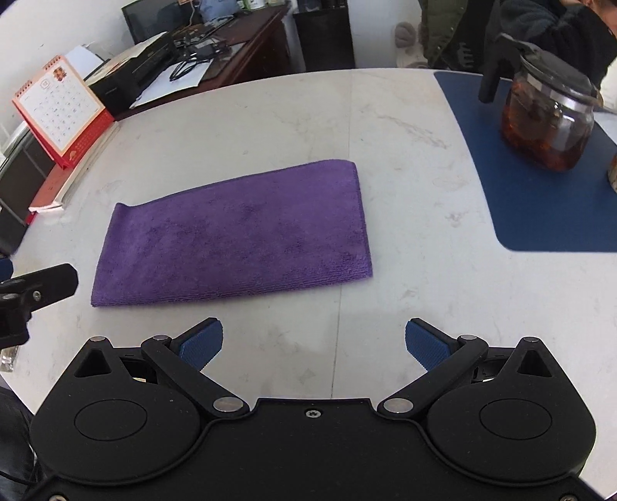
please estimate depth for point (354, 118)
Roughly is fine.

38 centimetres

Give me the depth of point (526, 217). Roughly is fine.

25 centimetres

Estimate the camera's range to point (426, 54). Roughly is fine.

105 centimetres

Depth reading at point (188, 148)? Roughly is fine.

42 centimetres

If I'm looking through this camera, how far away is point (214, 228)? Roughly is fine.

31 centimetres

